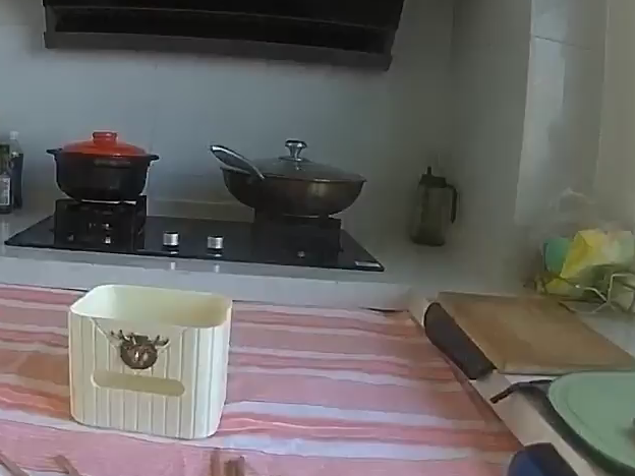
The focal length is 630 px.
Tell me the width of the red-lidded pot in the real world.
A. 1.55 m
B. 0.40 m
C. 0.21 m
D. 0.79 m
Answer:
C
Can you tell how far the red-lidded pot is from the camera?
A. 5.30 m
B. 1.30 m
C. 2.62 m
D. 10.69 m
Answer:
B
